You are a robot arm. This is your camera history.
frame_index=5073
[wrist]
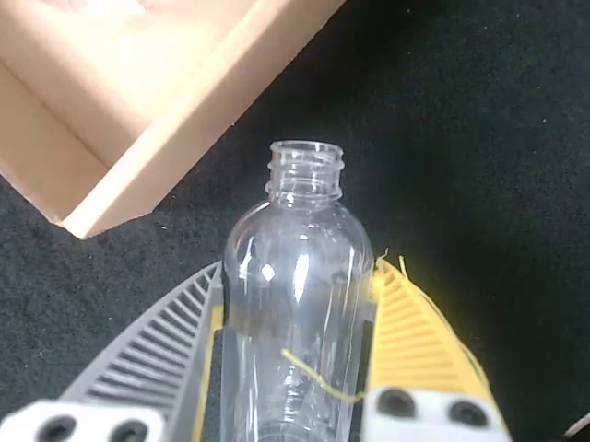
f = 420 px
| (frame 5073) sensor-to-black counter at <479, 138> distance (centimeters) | 15.9 |
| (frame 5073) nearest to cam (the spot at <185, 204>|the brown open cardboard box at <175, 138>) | brown open cardboard box at <175, 138> |
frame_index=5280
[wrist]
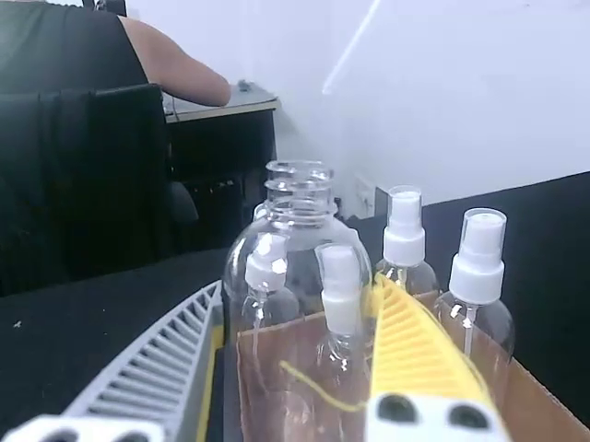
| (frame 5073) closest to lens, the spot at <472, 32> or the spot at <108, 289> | spot at <472, 32> |
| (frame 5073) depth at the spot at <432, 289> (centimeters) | 16.8 |
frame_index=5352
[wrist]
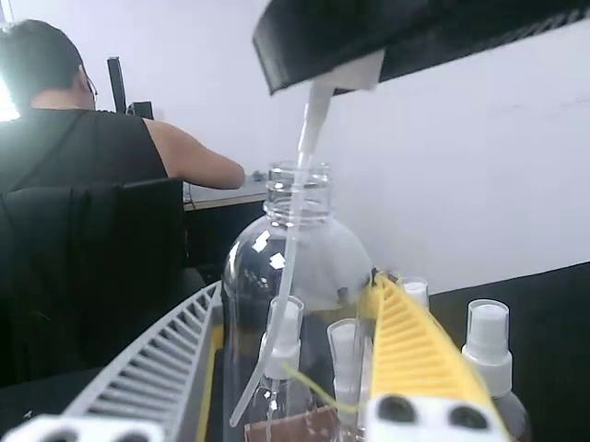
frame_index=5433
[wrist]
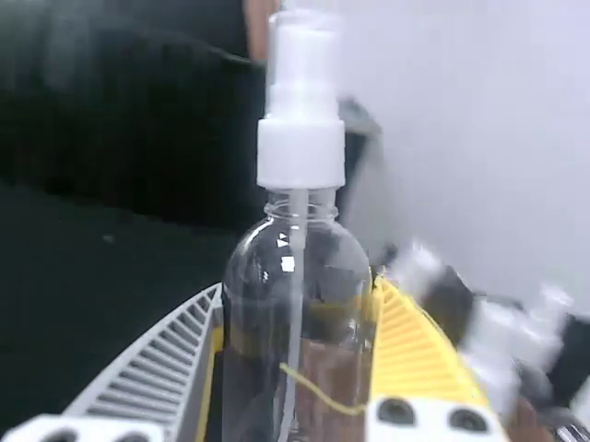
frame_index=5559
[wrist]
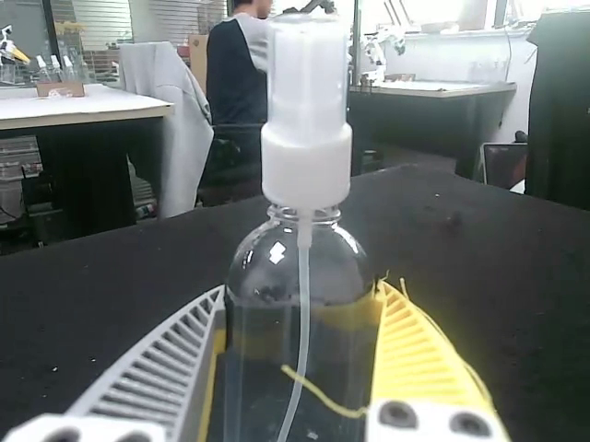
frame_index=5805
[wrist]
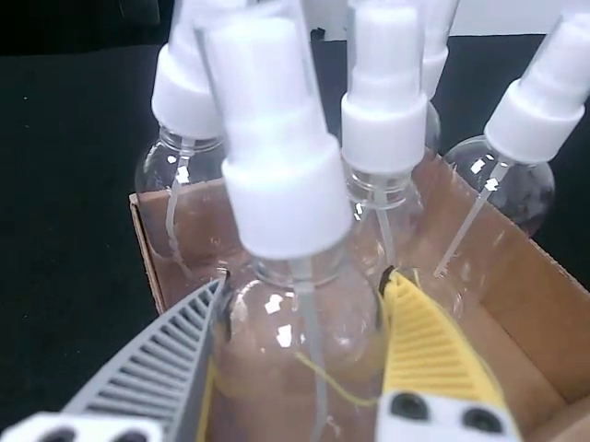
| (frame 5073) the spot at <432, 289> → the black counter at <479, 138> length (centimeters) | 6.1 |
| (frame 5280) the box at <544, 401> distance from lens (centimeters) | 20.9 |
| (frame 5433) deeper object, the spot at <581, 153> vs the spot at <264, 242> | spot at <581, 153> |
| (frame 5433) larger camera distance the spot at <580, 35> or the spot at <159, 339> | spot at <580, 35> |
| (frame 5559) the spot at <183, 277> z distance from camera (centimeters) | 28.6 |
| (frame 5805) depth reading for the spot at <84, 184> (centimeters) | 24.2 |
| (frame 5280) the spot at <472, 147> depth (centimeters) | 105.1 |
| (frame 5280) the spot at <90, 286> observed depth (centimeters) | 44.4 |
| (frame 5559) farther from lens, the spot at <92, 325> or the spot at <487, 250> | spot at <487, 250> |
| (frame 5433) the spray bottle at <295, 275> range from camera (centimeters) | 10.9 |
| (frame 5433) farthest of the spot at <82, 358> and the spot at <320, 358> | spot at <82, 358> |
